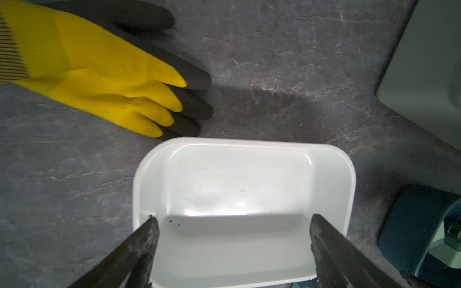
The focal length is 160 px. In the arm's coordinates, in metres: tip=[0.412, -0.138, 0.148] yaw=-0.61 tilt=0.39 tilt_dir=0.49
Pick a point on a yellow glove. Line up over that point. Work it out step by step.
Yellow glove: pixel (75, 60)
Spot straight below the gripper: (214, 167)
Offset right in the image ≈ -0.139 m
Offset up in the image ≈ 0.118 m
Image right, in the arm's axes = (cos(yaw), sin(yaw)) = (cos(-0.61), sin(-0.61)) = (0.820, -0.573)
Image up, in the arm's axes = (-sin(yaw), cos(yaw)) = (0.573, 0.820)
Move = offset right × image right + offset up × image up = -0.139 × (0.820, -0.573) + 0.118 × (0.573, 0.820) = (-0.046, 0.176) m
Target = tip + move = (0.412, -0.138) + (-0.046, 0.176) = (0.366, 0.038) m
Distance to move = √((-0.046)² + 0.176²) = 0.182 m
Already lined up (within 0.02 m)? 0.182 ≥ 0.02, so no
